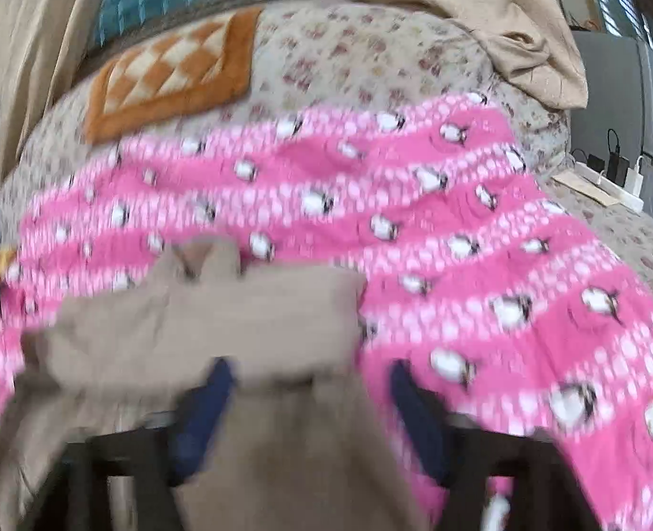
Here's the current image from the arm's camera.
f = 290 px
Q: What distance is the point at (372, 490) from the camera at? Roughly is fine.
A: 13 centimetres
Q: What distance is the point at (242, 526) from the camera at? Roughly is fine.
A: 11 centimetres
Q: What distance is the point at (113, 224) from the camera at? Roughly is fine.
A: 44 centimetres
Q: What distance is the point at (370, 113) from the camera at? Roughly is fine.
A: 46 centimetres
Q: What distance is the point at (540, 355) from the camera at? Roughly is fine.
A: 21 centimetres
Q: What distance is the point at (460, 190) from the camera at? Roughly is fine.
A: 41 centimetres
